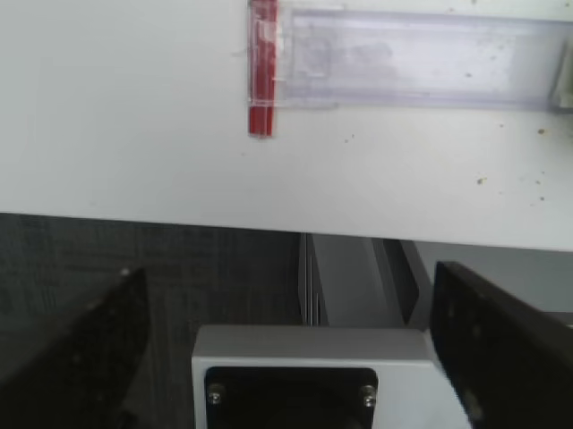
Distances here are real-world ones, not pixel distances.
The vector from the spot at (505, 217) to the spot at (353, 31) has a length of 4.3 in.
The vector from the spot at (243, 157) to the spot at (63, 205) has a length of 3.6 in.
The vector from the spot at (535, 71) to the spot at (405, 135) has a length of 2.2 in.
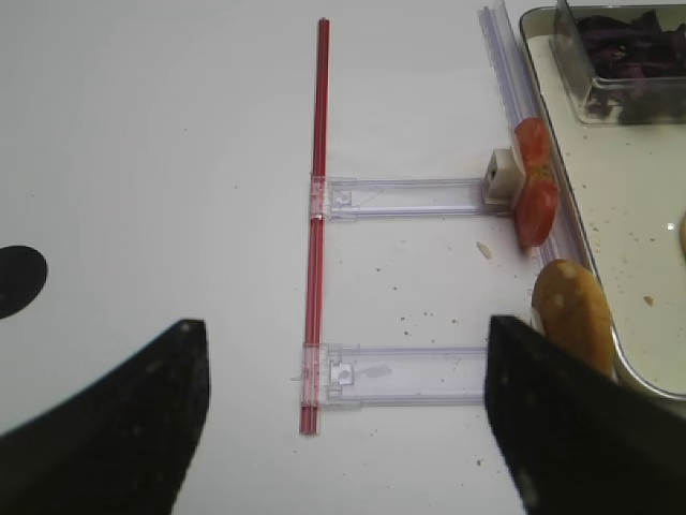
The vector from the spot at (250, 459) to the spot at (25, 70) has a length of 16.8 in.
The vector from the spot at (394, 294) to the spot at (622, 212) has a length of 7.2 in.
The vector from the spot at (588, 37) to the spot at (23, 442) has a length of 20.1 in.
